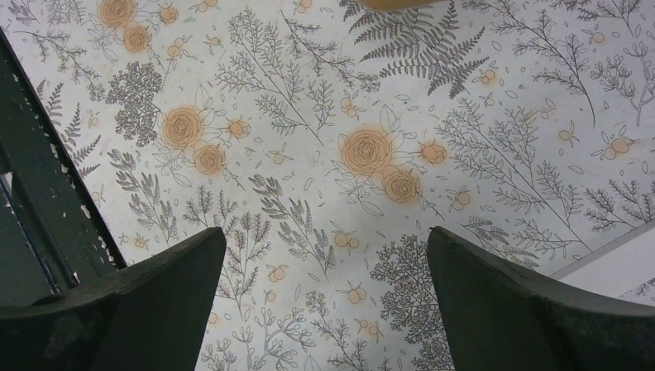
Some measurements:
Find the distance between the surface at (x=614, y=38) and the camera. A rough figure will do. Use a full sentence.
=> The surface at (x=614, y=38) appears at a camera distance of 30 cm.
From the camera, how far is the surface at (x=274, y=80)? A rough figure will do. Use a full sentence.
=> The depth of the surface at (x=274, y=80) is 33 cm.
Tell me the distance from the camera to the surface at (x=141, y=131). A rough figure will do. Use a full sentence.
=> The estimated depth of the surface at (x=141, y=131) from the camera is 34 cm.
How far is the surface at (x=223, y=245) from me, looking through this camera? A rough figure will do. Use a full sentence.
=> Looking through the camera, the surface at (x=223, y=245) is about 16 cm away.
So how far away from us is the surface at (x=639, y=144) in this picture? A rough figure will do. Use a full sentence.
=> The surface at (x=639, y=144) appears at a camera distance of 29 cm.
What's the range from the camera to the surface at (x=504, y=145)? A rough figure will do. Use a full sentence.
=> In camera coordinates, the surface at (x=504, y=145) has a depth of 30 cm.
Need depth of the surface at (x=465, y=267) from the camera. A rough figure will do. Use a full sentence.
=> In this image, the depth of the surface at (x=465, y=267) is roughly 11 cm.
